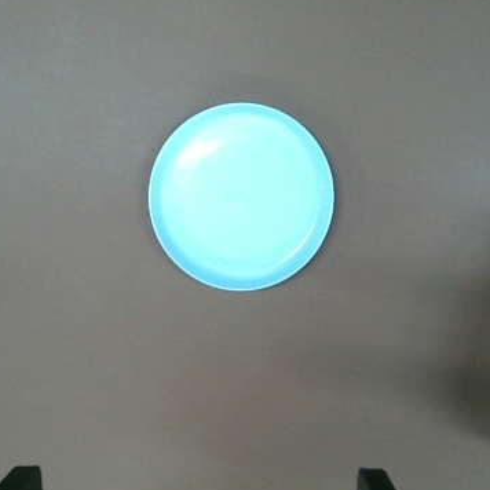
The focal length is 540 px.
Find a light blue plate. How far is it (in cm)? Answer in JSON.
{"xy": [242, 194], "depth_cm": 54.5}
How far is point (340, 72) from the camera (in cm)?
52.2
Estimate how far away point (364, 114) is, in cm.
52.8
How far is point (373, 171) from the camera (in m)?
0.538
